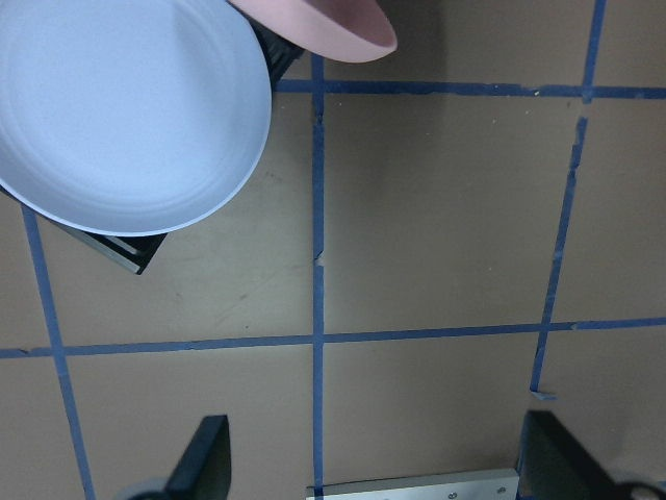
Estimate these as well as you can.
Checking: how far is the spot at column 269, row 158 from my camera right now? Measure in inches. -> Looks like 16.4 in.
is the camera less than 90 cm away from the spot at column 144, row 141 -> yes
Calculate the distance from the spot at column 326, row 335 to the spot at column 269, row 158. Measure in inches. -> I get 7.2 in.
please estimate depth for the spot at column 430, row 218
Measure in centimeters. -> Roughly 45.5 cm from the viewpoint.
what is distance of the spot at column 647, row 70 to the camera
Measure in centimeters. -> 43.4 cm, roughly.
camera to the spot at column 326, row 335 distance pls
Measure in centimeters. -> Roughly 48.4 cm.
